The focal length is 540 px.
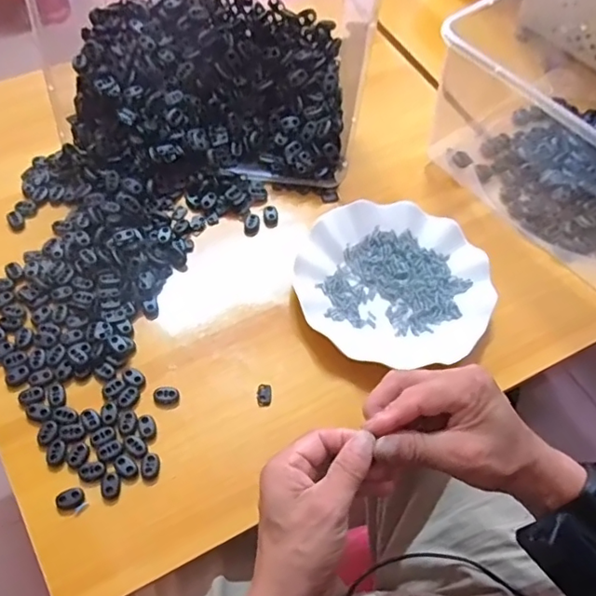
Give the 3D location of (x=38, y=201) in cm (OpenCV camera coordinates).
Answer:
(-26.8, -9.5, 56.6)

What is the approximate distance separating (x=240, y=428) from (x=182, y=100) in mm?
355

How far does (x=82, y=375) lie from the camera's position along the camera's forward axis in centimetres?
45.5

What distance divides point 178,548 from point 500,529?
27.9 cm

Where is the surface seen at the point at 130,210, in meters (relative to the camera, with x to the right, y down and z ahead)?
(-0.169, -0.083, 0.554)

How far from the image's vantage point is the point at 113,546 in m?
0.38

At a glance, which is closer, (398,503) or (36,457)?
(36,457)

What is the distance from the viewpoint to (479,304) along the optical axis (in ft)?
1.71

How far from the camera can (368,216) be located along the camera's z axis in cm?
56.9

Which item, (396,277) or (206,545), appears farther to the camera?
(396,277)

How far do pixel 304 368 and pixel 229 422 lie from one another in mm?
85

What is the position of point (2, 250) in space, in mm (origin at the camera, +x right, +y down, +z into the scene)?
(-292, -44, 530)

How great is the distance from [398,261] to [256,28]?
0.964 feet

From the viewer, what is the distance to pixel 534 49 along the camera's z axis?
781 mm

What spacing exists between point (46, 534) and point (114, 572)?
0.194ft

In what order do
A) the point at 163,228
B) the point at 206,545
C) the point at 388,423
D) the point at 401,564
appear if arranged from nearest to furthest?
1. the point at 388,423
2. the point at 206,545
3. the point at 401,564
4. the point at 163,228

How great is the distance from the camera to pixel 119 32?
60.6cm

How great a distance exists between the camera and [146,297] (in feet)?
1.65

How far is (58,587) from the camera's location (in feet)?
1.16

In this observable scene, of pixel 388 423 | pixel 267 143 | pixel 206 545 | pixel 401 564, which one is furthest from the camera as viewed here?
pixel 267 143

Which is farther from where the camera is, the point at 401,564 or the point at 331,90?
the point at 331,90

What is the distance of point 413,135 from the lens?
25.71 inches

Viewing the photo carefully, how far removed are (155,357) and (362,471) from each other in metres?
0.23
